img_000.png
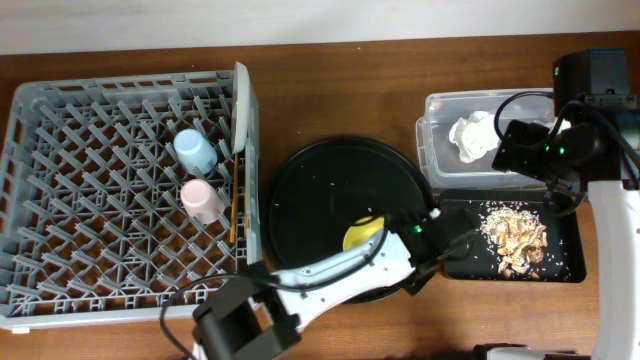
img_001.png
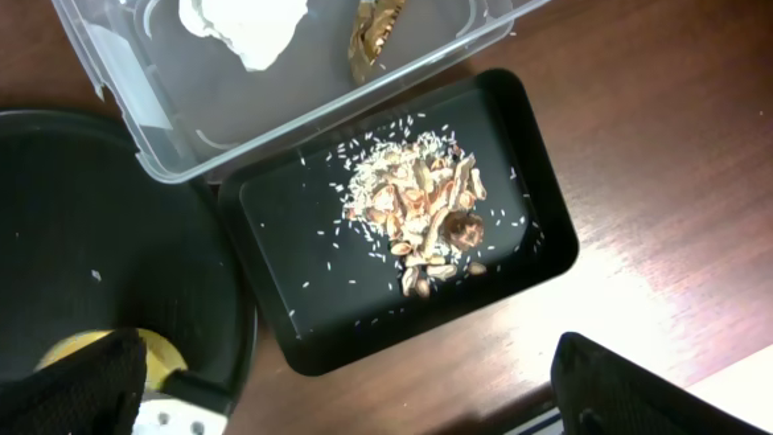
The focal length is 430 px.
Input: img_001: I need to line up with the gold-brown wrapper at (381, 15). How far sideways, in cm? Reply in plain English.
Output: Estimate: 2.7cm to the right.
